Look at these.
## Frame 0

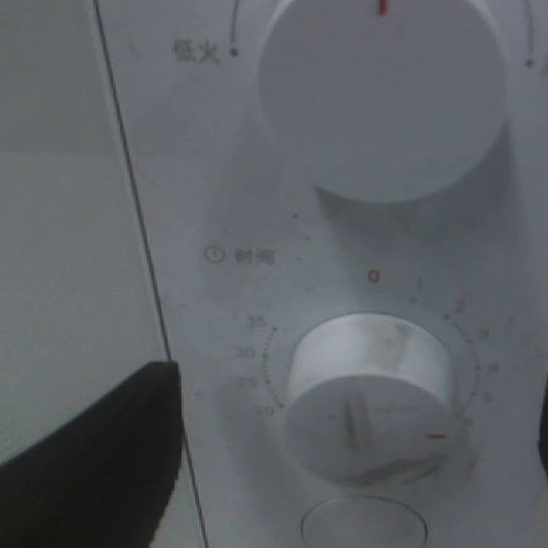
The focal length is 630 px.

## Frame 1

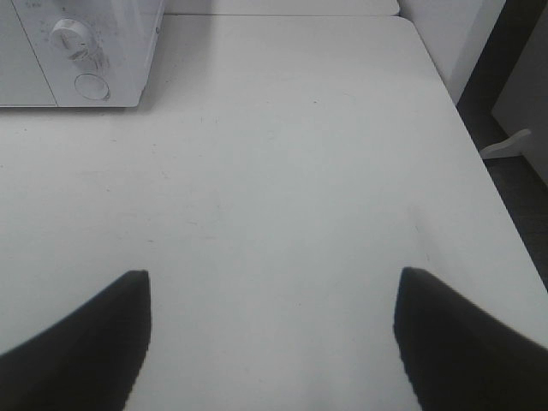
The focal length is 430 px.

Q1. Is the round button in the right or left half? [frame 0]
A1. right

